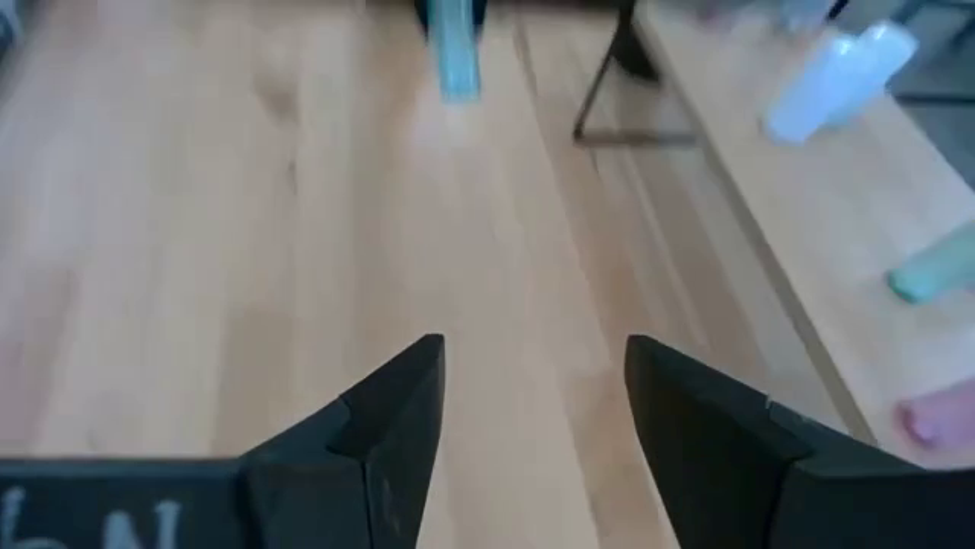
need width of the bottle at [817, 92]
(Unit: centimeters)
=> The width across the bottle at [817, 92] works out to 3.4 cm.
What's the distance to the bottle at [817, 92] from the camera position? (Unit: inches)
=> From where the picture was taken, the bottle at [817, 92] is about 12.0 in away.
